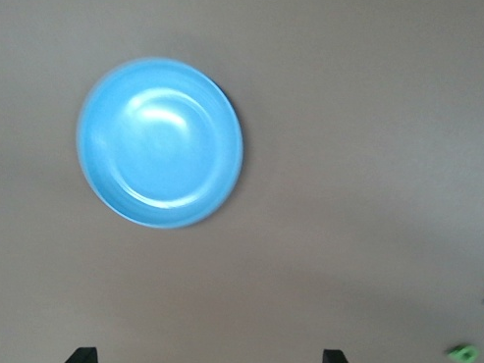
- Find the true width of the blue plate. Round it. Reply in plain English.
- 20cm
- At what distance from the camera does the blue plate appear? Round it. Reply in plain English.
- About 48cm from the camera.
